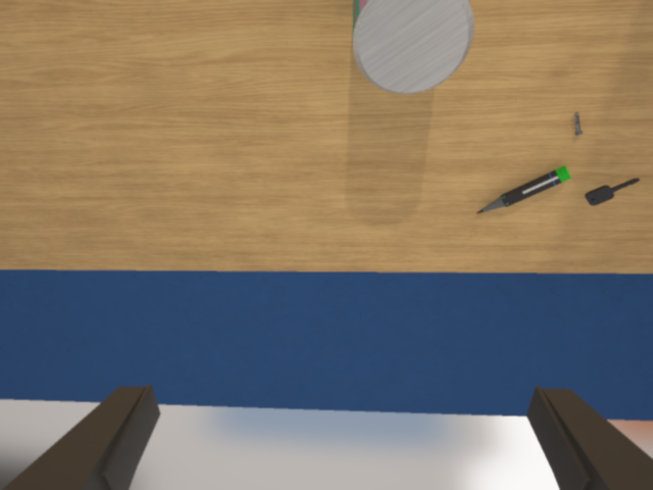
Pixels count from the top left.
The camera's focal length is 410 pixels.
Operator: Is the key at (606, 192) nearer than 0.24 meters to the camera or not?
Robot: no
Operator: Measure the bolt at (578, 125) to the can at (411, 42), straight line.
Robot: Looks like 0.260 meters.
Operator: Which of the can at (411, 42) and the marker at (530, 189) is at the greater distance from the camera?
Robot: The marker.
Operator: Is the separation between the bolt at (578, 125) and the camera under 1 meter?
Robot: yes
